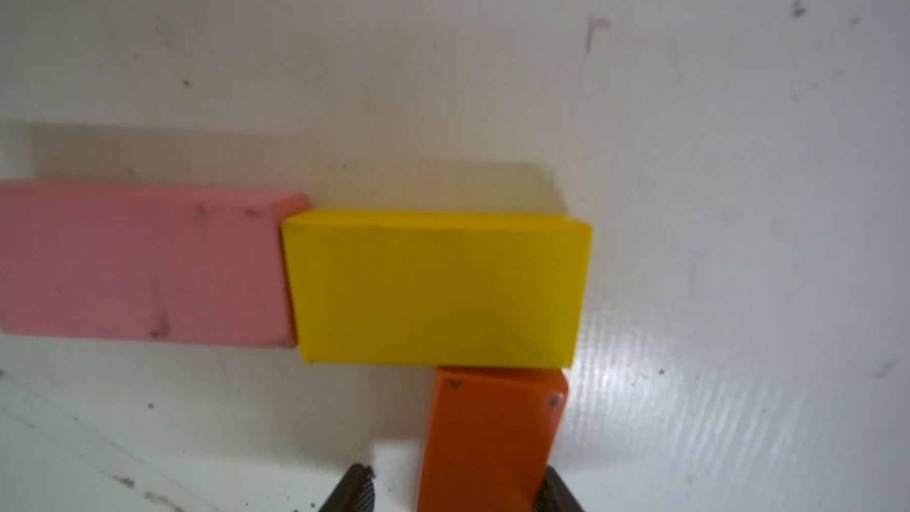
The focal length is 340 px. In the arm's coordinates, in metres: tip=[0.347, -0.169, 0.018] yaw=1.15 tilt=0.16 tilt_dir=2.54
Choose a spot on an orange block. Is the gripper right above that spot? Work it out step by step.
Orange block: pixel (484, 462)
Where the gripper would land: (453, 481)
Error right in the image ≈ 0.007 m
Error up in the image ≈ 0.016 m
Image right, in the arm's axes = (cos(yaw), sin(yaw)) = (cos(1.15), sin(1.15)) = (0.408, 0.913)
Image up, in the arm's axes = (-sin(yaw), cos(yaw)) = (-0.913, 0.408)
Move = error right * image right + error up * image up = 0.007 * (0.408, 0.913) + 0.016 * (-0.913, 0.408) = (-0.012, 0.013) m
New position = tip + move = (0.347, -0.169) + (-0.012, 0.013) = (0.335, -0.156) m
Length of the move = sqrt((-0.012)^2 + 0.013^2) = 0.018 m
Lined up (within 0.02 m)? 0.018 < 0.02, so yes
